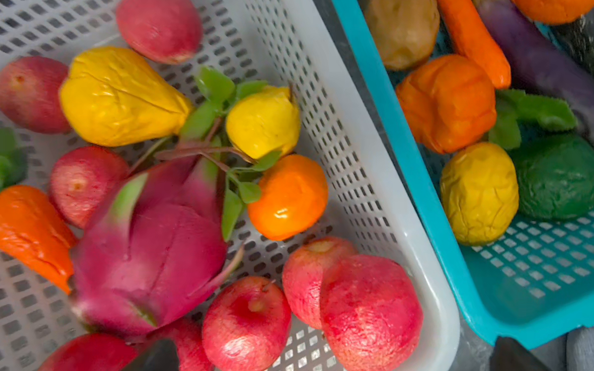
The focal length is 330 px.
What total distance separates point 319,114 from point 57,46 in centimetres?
22.7

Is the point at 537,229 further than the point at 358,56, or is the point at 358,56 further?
the point at 537,229

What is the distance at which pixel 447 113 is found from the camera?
0.22 metres

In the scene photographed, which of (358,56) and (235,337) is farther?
(235,337)

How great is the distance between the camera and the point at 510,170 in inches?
8.29

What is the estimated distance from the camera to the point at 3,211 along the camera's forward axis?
0.22 metres

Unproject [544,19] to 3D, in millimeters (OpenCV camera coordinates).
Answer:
(192, -121, 231)

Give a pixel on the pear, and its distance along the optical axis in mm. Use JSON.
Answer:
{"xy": [122, 97], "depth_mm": 239}

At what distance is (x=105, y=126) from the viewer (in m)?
0.24

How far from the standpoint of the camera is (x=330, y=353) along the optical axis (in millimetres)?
235

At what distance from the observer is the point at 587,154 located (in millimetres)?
212

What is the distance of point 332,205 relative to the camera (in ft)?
0.92

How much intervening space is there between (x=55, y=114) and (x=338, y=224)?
0.752 ft

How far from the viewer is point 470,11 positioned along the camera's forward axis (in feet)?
0.82

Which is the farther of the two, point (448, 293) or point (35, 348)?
point (35, 348)

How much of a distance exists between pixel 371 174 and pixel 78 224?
0.21 metres

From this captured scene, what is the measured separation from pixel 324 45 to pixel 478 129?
12.7 centimetres

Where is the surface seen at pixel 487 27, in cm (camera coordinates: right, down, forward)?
(16.0, -12.3, 25.4)
